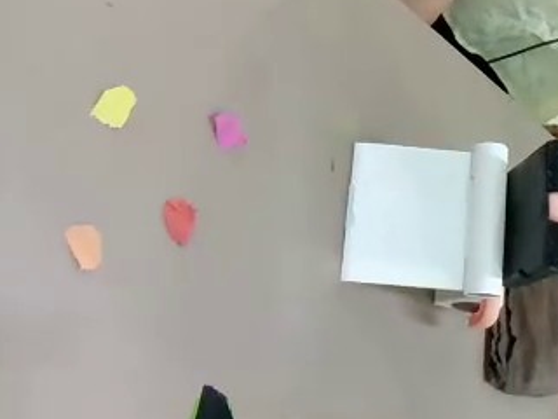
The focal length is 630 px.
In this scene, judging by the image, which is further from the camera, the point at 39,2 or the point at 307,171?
the point at 307,171

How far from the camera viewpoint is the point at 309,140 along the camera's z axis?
0.423 meters

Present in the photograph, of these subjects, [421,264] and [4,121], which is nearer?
[4,121]

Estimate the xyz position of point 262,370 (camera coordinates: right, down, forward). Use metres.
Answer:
(-0.012, 0.098, 0.376)

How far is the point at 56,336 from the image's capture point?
29.2cm

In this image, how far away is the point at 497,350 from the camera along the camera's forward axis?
560mm

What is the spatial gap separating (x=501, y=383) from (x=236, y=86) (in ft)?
1.252

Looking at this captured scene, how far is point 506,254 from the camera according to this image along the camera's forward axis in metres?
0.400

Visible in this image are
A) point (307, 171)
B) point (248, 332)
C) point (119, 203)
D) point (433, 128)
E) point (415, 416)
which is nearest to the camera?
point (119, 203)

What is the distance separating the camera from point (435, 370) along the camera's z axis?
50.0 centimetres

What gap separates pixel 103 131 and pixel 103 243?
2.26 inches

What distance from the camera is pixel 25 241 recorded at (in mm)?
287

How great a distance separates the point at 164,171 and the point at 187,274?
58 millimetres

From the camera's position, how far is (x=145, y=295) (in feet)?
1.077

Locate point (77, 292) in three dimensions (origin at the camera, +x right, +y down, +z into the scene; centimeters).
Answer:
(-10.1, 4.0, 30.3)

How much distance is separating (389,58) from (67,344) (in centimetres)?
33.2

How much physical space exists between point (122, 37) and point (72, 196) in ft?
0.300

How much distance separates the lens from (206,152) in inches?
14.35

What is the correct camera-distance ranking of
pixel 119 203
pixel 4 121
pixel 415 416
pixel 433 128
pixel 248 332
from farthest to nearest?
pixel 433 128 → pixel 415 416 → pixel 248 332 → pixel 119 203 → pixel 4 121

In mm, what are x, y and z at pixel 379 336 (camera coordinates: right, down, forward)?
(73, 93, 453)

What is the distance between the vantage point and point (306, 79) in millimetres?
425

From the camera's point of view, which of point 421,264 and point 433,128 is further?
point 433,128

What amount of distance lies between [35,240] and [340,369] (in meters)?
0.229
